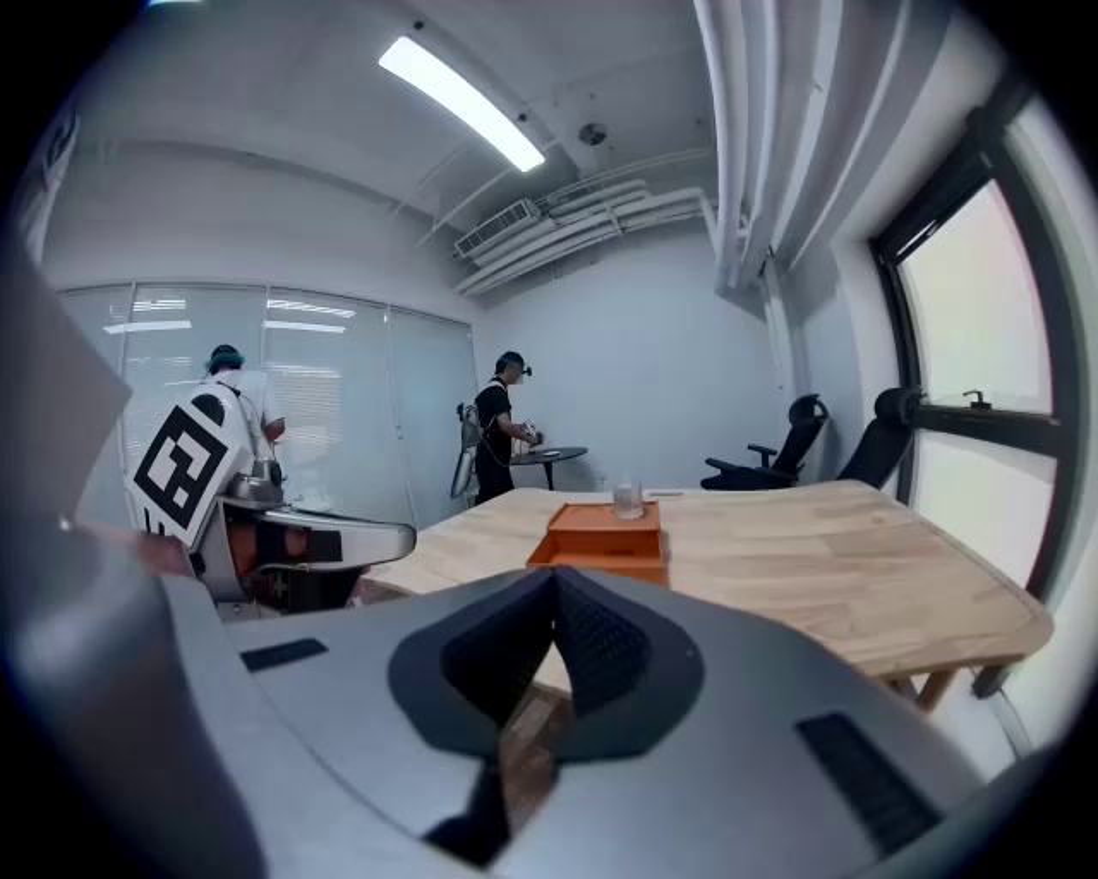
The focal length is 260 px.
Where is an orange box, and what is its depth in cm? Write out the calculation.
Location: (585, 536)
Edges: (547, 528), (661, 544)
Span in pixels = √((661 − 547)² + (544 − 528)²) = 115 px
Physical span ≈ 24.3 cm
Depth = focal length × physical span / span in pixels = 260 × 24.3 / 115 = 54.9 cm
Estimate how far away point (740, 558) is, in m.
0.411
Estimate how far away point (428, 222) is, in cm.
236.3
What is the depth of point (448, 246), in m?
2.635
